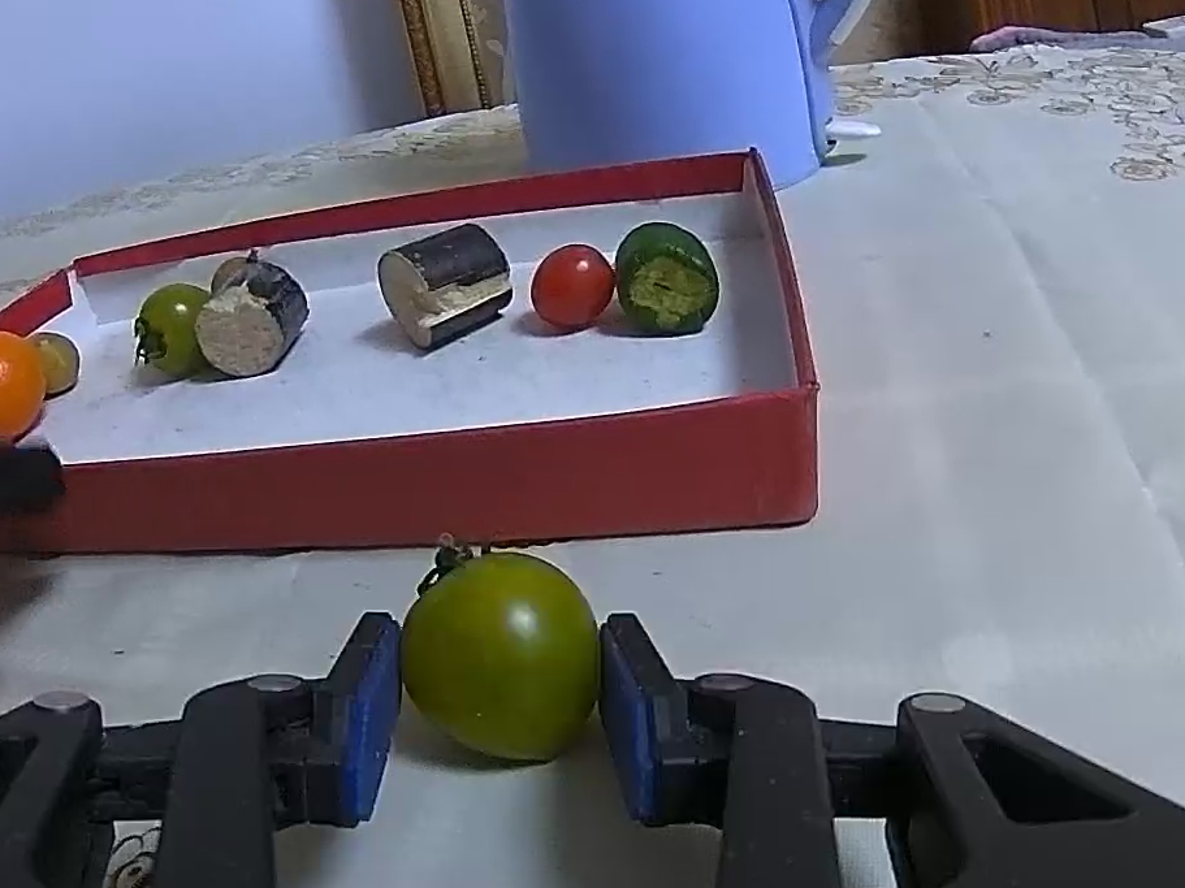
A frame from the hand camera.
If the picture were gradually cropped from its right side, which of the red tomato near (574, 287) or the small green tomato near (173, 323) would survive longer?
the small green tomato
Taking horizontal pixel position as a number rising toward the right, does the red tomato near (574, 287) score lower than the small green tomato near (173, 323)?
no
